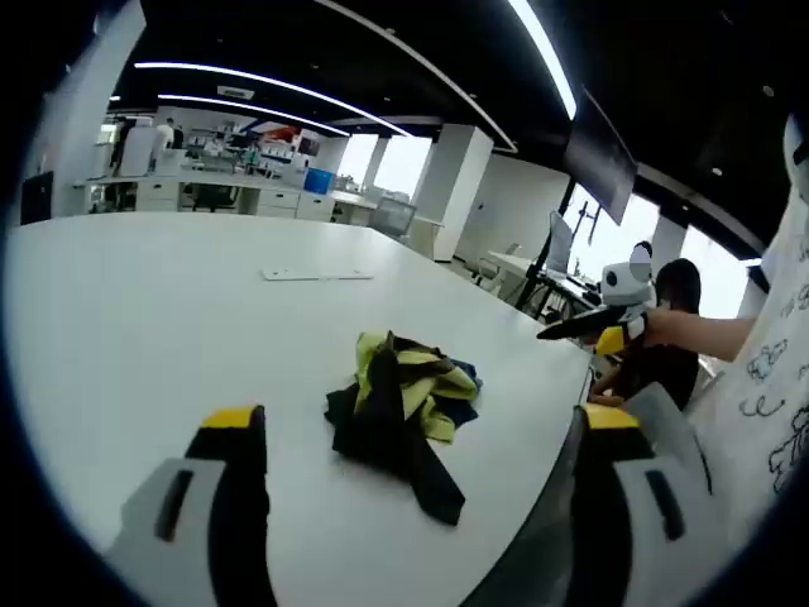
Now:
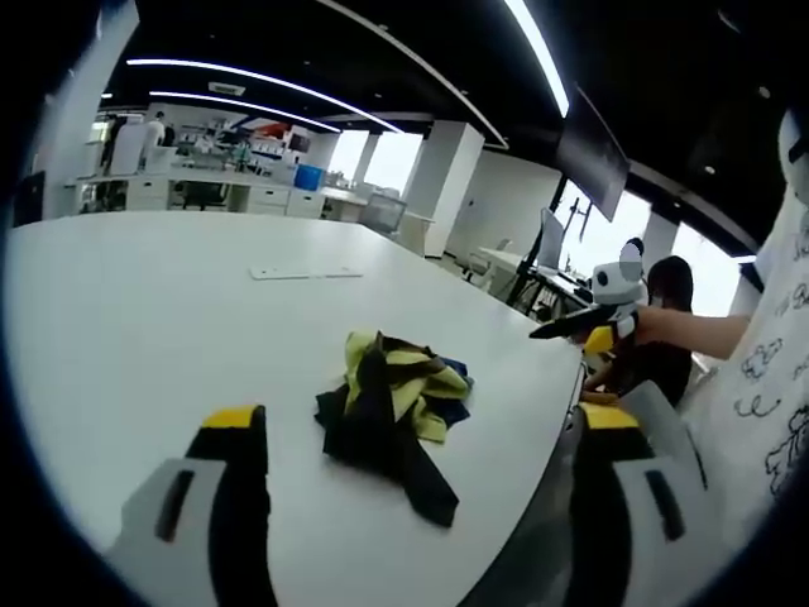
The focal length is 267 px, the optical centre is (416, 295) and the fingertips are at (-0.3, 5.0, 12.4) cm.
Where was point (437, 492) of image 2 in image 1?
[445, 491]
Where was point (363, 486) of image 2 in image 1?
[371, 483]
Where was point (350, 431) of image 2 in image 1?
[360, 429]
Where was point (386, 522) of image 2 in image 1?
[391, 521]
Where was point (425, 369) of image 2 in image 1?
[434, 369]
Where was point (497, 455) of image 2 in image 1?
[503, 456]
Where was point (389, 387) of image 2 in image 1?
[399, 386]
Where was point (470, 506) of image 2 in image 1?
[476, 504]
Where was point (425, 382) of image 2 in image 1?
[434, 382]
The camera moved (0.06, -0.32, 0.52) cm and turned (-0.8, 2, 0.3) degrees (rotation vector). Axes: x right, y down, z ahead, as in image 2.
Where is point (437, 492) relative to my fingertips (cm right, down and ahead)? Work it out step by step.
In image 1: (445, 491)
Lens distortion: too large to triangulate
Depth ≈ 20.7 cm
Right of the camera ≈ 2.1 cm
Down from the camera ≈ 19.2 cm
Offset = (right, down, depth) − fingertips = (2.1, 19.2, 20.7) − (-0.3, 5.0, 12.4) = (2.4, 14.2, 8.3) cm
Between the fingers? no
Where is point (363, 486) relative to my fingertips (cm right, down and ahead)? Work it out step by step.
In image 1: (371, 483)
Lens distortion: too large to triangulate
Depth ≈ 19.5 cm
Right of the camera ≈ -4.8 cm
Down from the camera ≈ 17.5 cm
Offset = (right, down, depth) − fingertips = (-4.8, 17.5, 19.5) − (-0.3, 5.0, 12.4) = (-4.5, 12.5, 7.1) cm
Between the fingers? no
